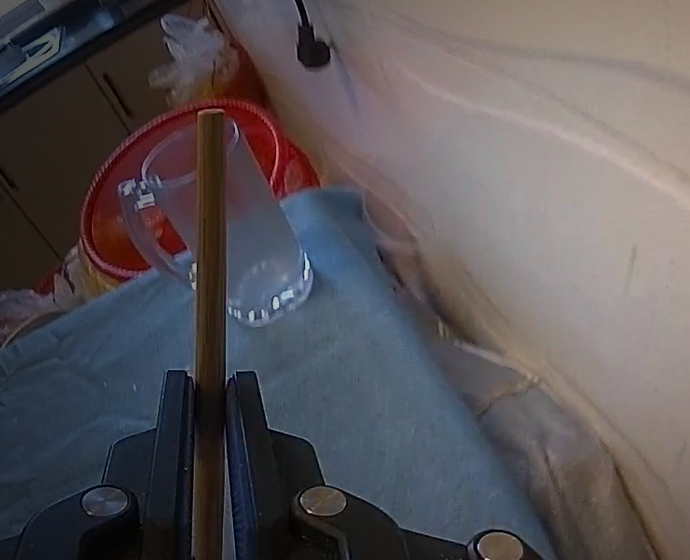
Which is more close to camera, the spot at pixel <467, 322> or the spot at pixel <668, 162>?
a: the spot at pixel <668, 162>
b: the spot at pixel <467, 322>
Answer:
a
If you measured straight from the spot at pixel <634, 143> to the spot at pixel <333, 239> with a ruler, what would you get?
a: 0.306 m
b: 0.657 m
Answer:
a
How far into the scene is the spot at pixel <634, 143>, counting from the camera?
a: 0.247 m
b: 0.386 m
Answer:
a
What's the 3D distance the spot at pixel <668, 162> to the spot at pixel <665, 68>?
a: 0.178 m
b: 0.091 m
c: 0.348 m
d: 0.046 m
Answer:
d
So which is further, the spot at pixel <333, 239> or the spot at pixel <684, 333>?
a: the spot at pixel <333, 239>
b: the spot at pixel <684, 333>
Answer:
a
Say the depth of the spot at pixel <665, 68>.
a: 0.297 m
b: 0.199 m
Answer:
b
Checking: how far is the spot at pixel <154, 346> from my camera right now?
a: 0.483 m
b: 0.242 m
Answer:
a
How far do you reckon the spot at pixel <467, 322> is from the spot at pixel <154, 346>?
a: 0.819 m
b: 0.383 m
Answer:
b
